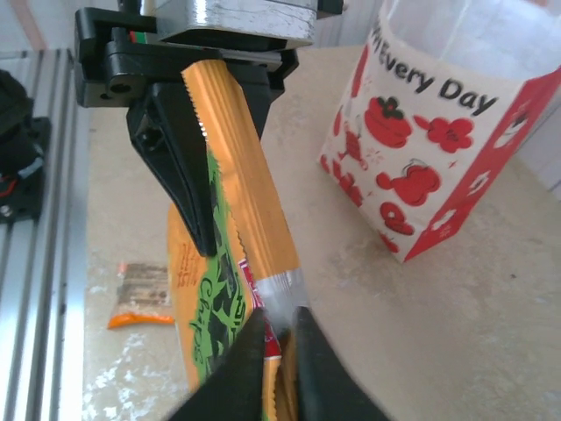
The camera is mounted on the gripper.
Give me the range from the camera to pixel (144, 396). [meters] ~0.342 meters
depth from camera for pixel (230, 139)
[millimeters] ~110 millimeters
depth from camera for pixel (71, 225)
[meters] ~0.451 meters
